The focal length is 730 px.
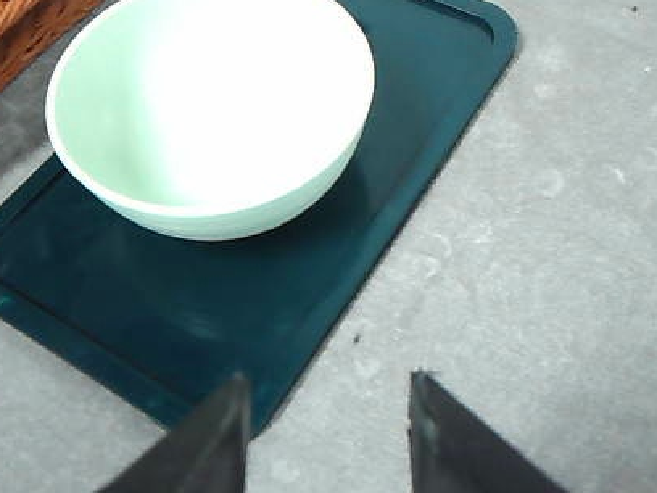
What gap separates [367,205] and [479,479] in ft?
0.813

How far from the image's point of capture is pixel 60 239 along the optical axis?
333 mm

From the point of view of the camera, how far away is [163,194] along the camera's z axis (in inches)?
12.91

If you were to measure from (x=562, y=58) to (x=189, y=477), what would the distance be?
340 millimetres

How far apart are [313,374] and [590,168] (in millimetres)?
161

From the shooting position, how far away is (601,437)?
27.8 centimetres

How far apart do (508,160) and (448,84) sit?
0.170ft

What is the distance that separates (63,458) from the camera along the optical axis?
0.285 meters

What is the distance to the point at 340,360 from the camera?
0.299 m

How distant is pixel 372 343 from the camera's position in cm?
30.2

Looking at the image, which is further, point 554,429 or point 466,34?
point 466,34

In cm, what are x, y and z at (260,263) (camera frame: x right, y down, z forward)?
(-3.0, 0.7, 32.0)

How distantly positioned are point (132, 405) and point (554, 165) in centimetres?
21.5

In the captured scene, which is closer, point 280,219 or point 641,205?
point 280,219

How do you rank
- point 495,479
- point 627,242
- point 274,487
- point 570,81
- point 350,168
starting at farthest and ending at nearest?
point 570,81, point 350,168, point 627,242, point 274,487, point 495,479

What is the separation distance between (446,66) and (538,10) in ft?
0.221

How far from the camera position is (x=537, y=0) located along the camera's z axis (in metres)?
0.396

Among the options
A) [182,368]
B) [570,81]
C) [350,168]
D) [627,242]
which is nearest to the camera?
[182,368]

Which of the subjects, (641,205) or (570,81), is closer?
(641,205)

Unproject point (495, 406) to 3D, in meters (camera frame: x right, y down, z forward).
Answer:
(0.065, 0.062, 0.286)

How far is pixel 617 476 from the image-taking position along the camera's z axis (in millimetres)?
271

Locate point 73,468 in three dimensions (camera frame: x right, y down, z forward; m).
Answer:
(-0.098, 0.085, 0.283)

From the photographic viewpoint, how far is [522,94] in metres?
0.363
